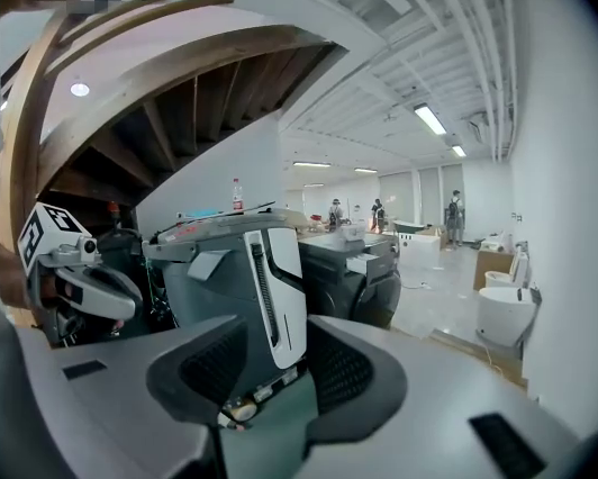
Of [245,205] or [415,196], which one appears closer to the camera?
[245,205]

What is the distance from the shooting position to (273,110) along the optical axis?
1.928 m

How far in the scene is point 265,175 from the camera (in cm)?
204.0

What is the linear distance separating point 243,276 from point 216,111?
129.1 centimetres

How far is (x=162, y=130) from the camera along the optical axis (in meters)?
0.787

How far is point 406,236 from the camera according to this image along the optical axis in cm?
350.3

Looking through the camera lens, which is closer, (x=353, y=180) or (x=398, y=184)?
(x=398, y=184)

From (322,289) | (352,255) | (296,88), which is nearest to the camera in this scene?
(352,255)

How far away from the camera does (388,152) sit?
14.389ft

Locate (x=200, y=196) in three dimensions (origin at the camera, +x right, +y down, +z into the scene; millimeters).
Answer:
(-1040, -464, 1584)

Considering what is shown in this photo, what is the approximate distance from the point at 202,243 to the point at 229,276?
0.155 meters

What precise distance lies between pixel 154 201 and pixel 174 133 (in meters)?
0.766

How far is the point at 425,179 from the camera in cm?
447.9

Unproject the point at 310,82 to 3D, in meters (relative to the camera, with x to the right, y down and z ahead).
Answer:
(0.174, -1.656, 1.409)

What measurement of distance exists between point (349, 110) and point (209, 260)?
2991 millimetres

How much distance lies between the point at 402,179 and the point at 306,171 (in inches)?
127.76

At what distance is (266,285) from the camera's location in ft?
2.275

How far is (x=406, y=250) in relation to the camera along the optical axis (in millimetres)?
3519

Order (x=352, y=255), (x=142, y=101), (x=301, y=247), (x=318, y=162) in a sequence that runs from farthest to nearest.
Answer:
(x=318, y=162) > (x=301, y=247) > (x=352, y=255) > (x=142, y=101)

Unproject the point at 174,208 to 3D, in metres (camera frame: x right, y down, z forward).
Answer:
(-1.259, -0.315, 1.436)

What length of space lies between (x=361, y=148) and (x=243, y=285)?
4.753 meters

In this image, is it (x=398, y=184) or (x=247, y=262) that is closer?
(x=247, y=262)

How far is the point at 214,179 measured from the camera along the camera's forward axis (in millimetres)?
1646
